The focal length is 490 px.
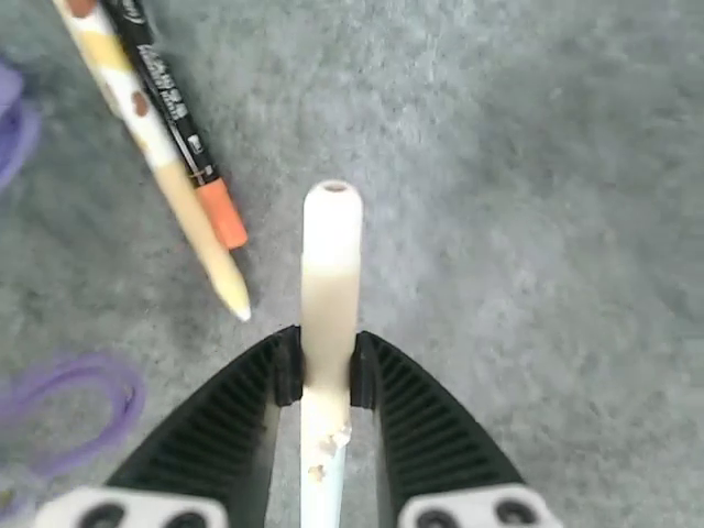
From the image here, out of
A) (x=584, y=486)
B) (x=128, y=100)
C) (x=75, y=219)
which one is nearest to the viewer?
(x=128, y=100)

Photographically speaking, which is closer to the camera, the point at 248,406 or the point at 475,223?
the point at 248,406

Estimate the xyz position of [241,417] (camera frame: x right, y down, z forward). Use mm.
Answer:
(-24, 30, 97)

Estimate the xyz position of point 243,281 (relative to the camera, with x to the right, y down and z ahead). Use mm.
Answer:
(-48, 7, 198)

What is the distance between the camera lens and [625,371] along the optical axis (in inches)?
8.69

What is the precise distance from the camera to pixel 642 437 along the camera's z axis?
233 millimetres

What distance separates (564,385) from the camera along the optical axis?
223mm

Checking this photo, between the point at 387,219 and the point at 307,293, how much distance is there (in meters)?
0.08

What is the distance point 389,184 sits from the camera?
19.0 cm

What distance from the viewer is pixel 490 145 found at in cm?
18.5

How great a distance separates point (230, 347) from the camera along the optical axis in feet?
0.70

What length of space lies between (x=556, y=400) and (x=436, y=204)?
4.29 inches

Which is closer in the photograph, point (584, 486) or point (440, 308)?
point (440, 308)

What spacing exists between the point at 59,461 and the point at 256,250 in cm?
14.6

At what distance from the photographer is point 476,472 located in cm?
8.4

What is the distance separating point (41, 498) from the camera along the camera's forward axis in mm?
244

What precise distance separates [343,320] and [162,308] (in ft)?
0.39

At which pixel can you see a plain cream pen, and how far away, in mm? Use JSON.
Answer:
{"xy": [331, 265], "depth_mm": 114}
